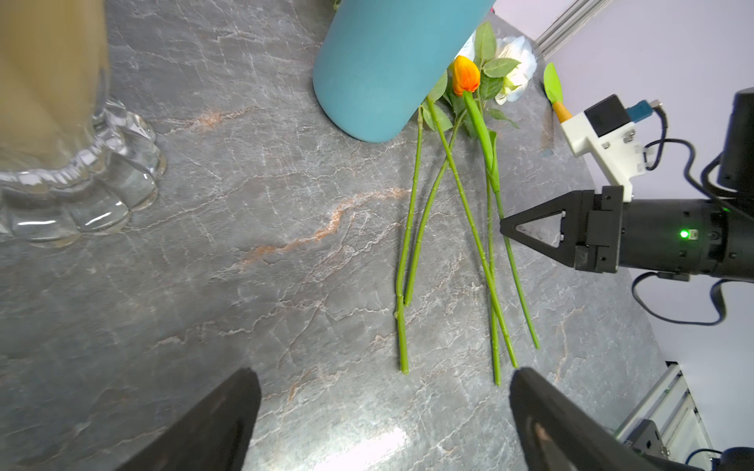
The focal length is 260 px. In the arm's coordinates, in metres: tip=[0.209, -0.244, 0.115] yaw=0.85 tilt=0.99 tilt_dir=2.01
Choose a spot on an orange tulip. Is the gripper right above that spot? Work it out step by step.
Orange tulip: at (465, 75)
Where the gripper would land: (300, 368)
Error right in the image ≈ 0.144 m
Error up in the image ≈ 0.290 m
Image right, in the arm's axes = (cos(yaw), sin(yaw)) = (cos(0.85), sin(0.85)) = (0.660, 0.751)
Image up, in the arm's axes = (-sin(yaw), cos(yaw)) = (-0.751, 0.660)
Move = error right × image right + error up × image up = 0.144 × (0.660, 0.751) + 0.290 × (-0.751, 0.660) = (-0.123, 0.300) m
Target = tip + move = (0.209, -0.244) + (-0.123, 0.300) = (0.086, 0.056) m
Length of the move = √((-0.123)² + 0.300²) = 0.324 m
Lined up (within 0.02 m)? 0.324 ≥ 0.02, so no
